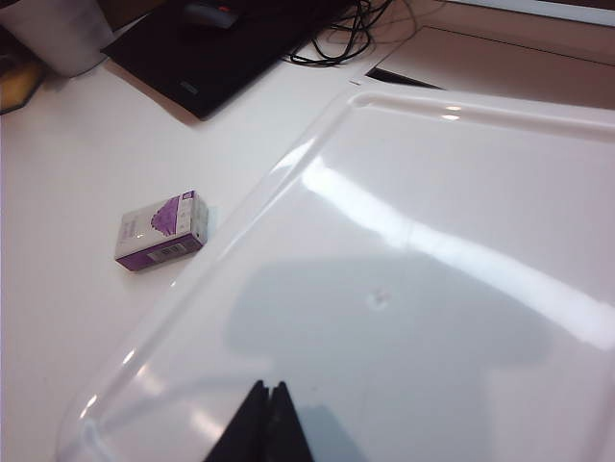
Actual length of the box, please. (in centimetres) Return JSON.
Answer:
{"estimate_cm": 8}
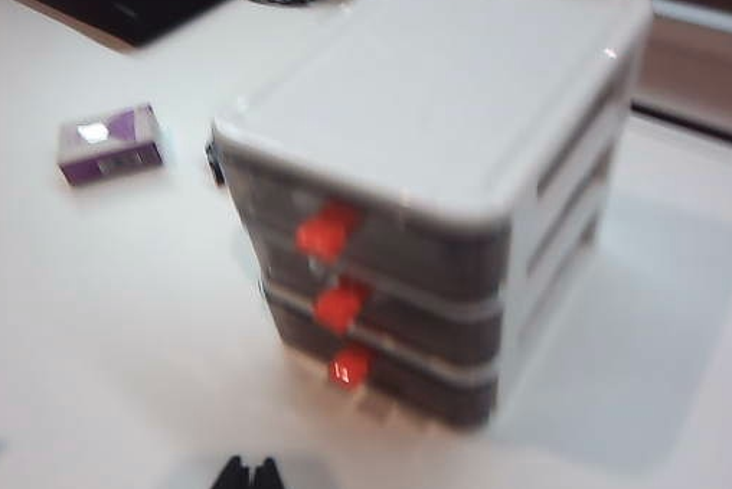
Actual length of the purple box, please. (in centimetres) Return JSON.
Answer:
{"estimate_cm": 8}
